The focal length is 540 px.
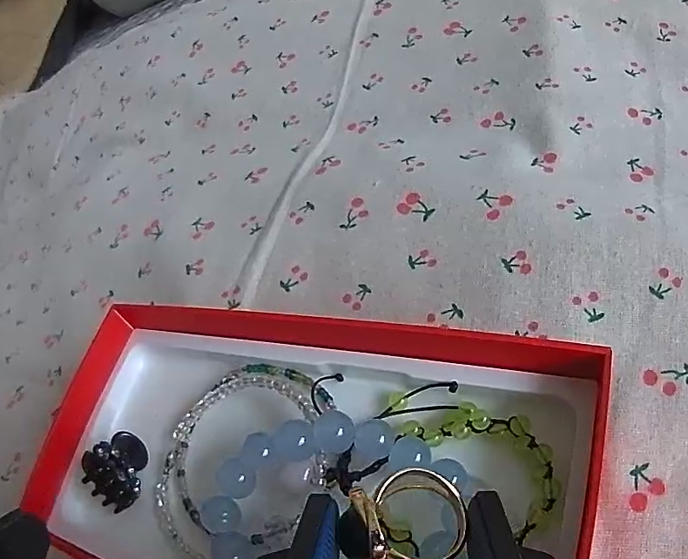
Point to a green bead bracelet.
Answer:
(482,424)

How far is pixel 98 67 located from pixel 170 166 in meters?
0.208

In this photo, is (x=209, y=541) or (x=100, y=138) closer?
(x=209, y=541)

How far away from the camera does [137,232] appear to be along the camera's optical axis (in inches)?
12.19

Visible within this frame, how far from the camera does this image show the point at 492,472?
0.430ft

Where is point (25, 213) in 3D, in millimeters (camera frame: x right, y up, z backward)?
(-291, 71, -429)

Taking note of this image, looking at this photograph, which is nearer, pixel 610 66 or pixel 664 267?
pixel 664 267

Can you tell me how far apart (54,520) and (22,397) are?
0.133m

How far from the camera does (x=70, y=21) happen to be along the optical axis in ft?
2.340

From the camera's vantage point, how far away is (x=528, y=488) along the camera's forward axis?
12.4cm

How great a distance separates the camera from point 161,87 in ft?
1.311

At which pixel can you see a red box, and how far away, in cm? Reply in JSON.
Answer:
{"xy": [316, 322], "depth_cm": 16.0}

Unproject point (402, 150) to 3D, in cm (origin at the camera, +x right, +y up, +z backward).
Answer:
(2.9, 6.7, -27.1)

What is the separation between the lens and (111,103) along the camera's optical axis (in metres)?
0.427

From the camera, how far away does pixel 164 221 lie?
0.303m

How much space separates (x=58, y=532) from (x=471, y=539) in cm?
14.4

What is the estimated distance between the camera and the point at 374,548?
11.1cm

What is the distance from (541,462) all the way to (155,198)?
11.03 inches

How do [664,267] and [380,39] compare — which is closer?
[664,267]

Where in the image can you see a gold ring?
(416, 527)

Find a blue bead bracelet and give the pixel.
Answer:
(277, 449)
